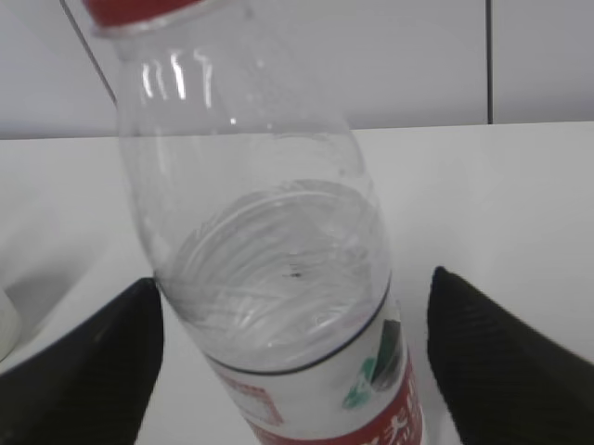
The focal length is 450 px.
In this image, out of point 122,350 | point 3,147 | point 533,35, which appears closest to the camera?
point 122,350

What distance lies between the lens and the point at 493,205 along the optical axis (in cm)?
31.5

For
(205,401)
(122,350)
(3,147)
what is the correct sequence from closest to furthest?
(122,350) < (205,401) < (3,147)

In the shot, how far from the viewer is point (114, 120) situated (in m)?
0.590

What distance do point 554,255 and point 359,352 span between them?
0.203m

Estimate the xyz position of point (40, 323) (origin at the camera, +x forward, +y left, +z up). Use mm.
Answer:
(349, 197, -90)

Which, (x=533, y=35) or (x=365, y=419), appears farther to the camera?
(x=533, y=35)

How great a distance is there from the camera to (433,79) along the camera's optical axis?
0.398 meters

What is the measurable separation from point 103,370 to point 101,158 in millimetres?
513

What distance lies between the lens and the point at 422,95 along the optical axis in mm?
411

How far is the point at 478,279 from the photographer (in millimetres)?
272

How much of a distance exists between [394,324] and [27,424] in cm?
9.5

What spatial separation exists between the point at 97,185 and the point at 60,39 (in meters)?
0.184

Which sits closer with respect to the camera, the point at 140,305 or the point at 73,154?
the point at 140,305

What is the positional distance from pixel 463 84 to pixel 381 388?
324mm

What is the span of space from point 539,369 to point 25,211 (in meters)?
0.537

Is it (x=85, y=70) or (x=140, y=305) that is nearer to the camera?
(x=140, y=305)

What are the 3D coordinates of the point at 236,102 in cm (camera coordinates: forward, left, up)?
(49.5, 6.9, 11.2)

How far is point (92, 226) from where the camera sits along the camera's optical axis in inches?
17.09

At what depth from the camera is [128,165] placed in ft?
1.676

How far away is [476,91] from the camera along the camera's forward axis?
390 mm

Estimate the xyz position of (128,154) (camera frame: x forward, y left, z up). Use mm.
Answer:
(534, 200, 60)

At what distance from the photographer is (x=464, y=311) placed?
9.7 cm
